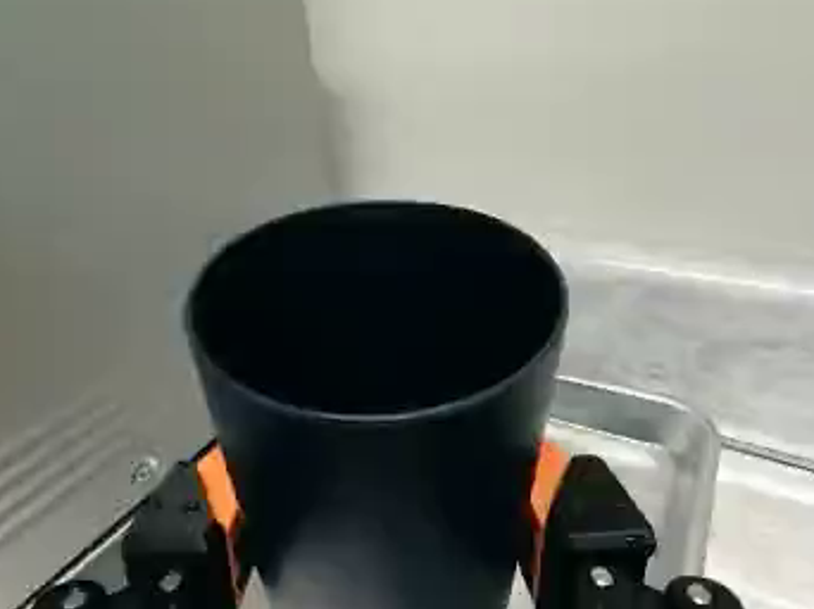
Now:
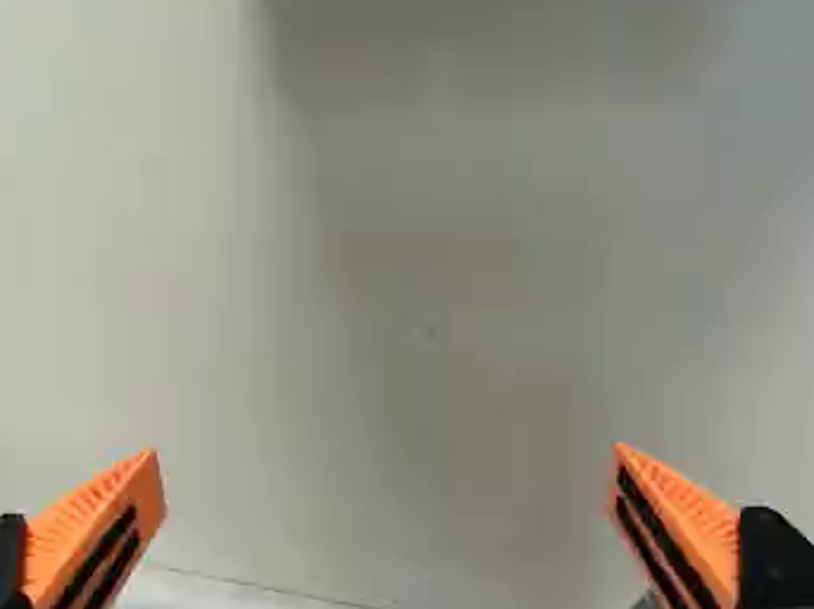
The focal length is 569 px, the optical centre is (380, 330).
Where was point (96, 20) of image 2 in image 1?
out of view
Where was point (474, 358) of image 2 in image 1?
out of view
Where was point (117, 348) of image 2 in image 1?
out of view
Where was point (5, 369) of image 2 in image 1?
out of view
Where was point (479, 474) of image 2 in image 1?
out of view
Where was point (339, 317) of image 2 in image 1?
out of view
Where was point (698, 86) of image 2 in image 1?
out of view
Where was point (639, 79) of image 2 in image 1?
out of view
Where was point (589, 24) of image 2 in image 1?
out of view
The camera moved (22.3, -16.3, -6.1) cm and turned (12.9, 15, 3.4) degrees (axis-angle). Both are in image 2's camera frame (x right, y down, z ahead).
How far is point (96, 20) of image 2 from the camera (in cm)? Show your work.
Match in image 1: out of view, so can't triangulate
Depth by eye ≈ 31.9 cm
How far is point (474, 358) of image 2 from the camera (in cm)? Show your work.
Match in image 1: out of view, so can't triangulate
Depth by eye ≈ 32.0 cm
